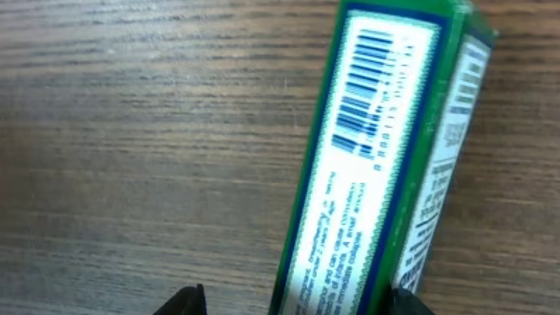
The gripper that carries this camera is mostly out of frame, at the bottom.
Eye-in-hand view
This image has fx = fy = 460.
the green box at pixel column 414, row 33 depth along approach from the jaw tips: 0.7 centimetres
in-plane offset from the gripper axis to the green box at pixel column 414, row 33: right 2.1 centimetres, then up 5.6 centimetres
